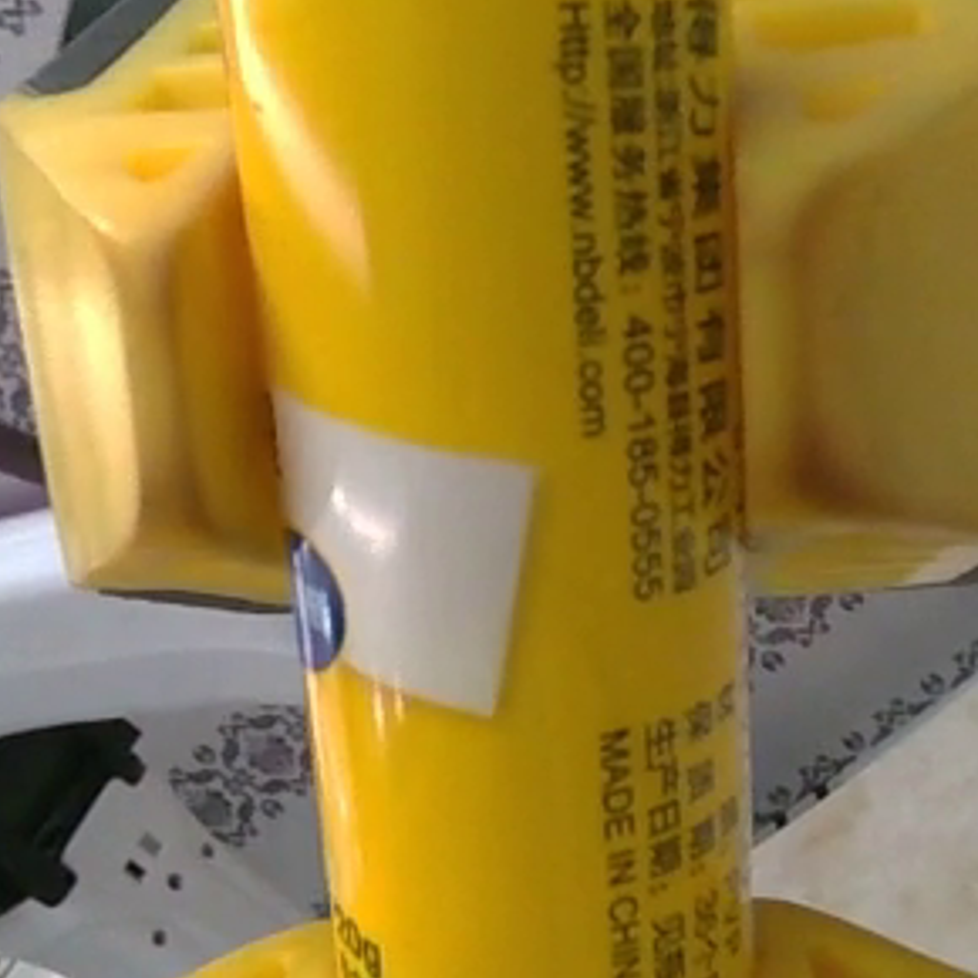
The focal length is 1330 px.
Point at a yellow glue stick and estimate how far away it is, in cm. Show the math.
Location: (504, 510)
Edge pixels: (285, 477), (737, 461)
Apparent span = √((737 - 285)² + (477 - 461)²) = 452 px
Actual span ≈ 2.3 cm
Depth = focal length · actual span / apparent span = 1330 · 2.3 / 452 = 6.8 cm
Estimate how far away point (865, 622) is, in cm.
77.2
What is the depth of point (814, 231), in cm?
6.5
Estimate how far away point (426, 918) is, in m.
0.07
